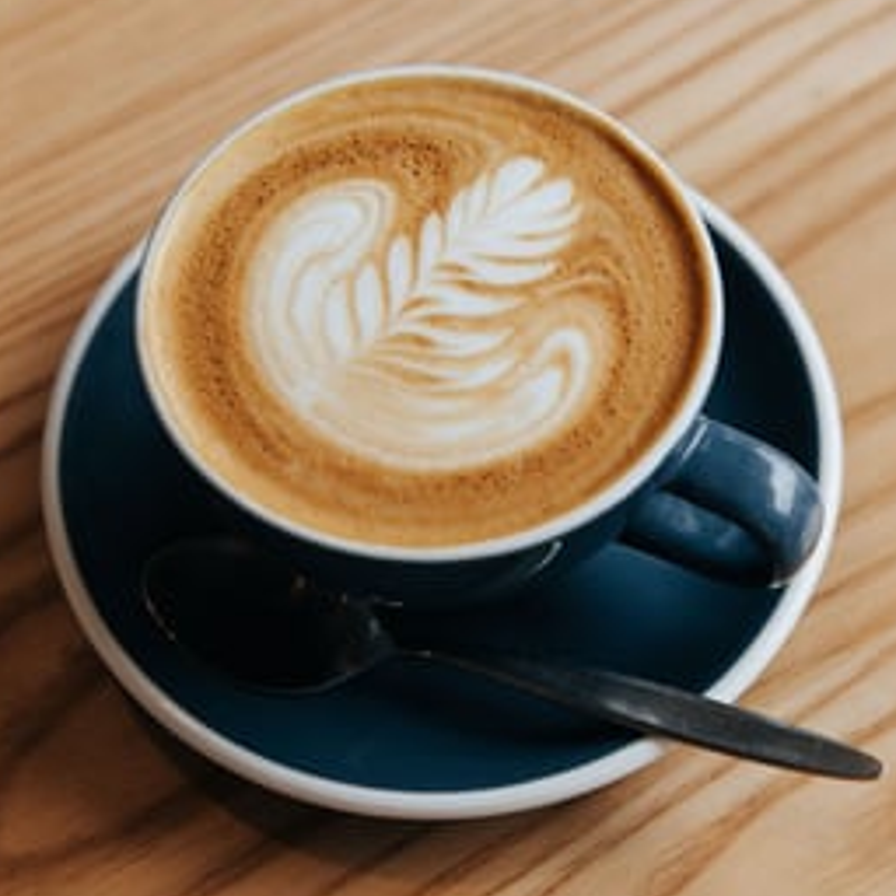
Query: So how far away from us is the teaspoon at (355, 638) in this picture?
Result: 52.6 centimetres
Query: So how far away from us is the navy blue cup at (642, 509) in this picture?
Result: 52.1 centimetres
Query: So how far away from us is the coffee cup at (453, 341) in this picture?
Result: 52.2 centimetres
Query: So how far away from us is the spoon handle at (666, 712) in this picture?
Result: 51.5 centimetres
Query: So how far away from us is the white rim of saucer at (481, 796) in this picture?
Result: 51.3 centimetres
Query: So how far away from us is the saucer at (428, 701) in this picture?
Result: 52.8 centimetres
